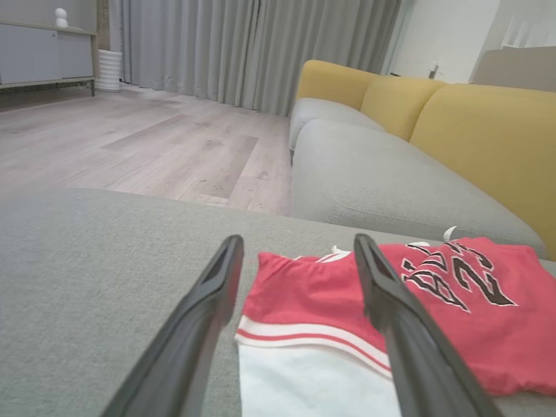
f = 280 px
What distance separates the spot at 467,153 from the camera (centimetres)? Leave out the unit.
103.3
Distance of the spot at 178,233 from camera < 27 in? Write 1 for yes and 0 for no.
1
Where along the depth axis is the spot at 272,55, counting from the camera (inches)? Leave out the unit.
129.8
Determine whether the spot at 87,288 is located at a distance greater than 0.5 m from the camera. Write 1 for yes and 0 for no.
0
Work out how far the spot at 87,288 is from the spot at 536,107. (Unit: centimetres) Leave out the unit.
114.3
